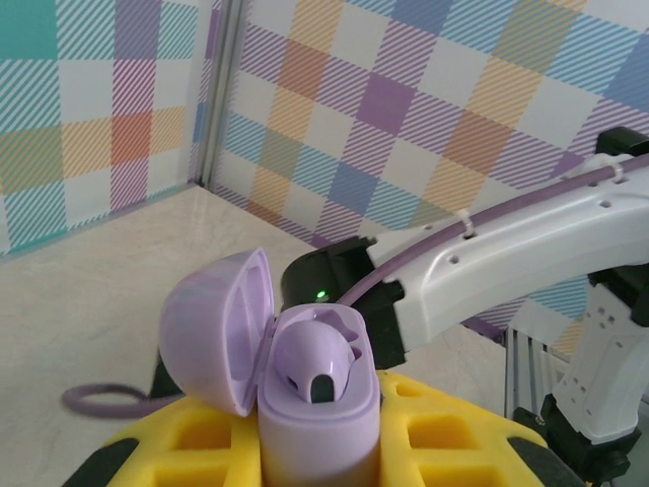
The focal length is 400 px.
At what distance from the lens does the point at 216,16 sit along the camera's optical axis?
0.75 meters

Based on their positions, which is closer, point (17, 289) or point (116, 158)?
point (17, 289)

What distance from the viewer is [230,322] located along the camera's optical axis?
0.07m

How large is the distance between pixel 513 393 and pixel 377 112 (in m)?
0.54

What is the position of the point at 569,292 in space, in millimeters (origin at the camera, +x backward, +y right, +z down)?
(-719, 457, 87)

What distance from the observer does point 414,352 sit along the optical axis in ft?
2.11

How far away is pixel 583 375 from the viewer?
389 mm

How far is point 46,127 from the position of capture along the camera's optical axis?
0.55 metres

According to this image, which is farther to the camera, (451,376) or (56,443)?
(451,376)

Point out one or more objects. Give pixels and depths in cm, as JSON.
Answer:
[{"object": "lilac charging case", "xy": [314, 431], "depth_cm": 5.5}]

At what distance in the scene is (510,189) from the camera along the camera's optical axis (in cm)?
69.7

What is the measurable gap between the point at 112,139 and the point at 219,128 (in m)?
0.26

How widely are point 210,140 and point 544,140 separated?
2.144ft

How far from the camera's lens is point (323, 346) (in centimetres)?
6.2

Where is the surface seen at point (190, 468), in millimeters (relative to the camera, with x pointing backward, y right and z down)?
(-54, -18, 31)

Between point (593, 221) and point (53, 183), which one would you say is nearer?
point (593, 221)

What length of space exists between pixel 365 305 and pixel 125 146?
631 millimetres

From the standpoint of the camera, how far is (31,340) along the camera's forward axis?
1.507 feet
